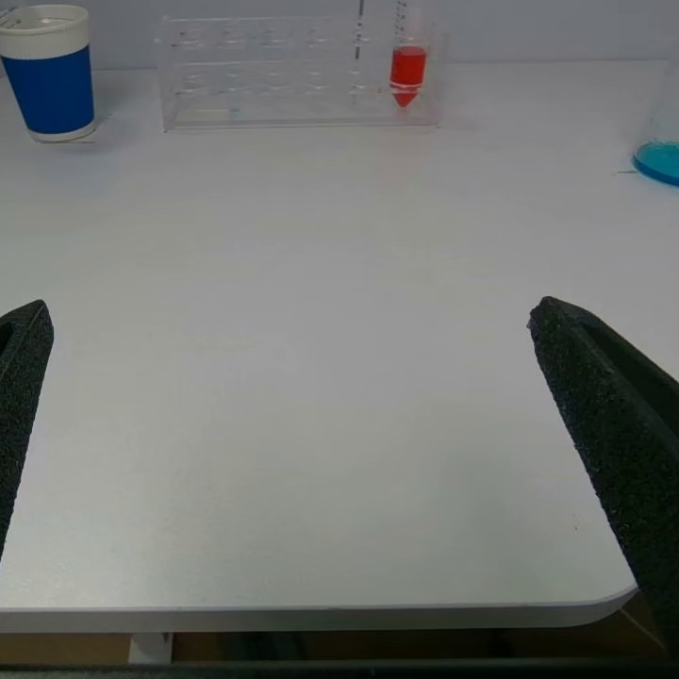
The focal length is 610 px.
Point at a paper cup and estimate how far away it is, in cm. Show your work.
Position in the image: (40, 34)
Endpoints: (7, 76), (90, 70)
Size in pixels = sqrt((90 - 7)^2 + (76 - 70)^2) = 83 px
Actual size ≈ 6.5 cm
Depth = focal length * actual size / size in pixels = 610 * 6.5 / 83 = 47.8 cm
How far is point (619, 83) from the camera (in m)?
0.591
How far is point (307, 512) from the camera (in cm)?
24.2
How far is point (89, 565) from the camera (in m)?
0.228
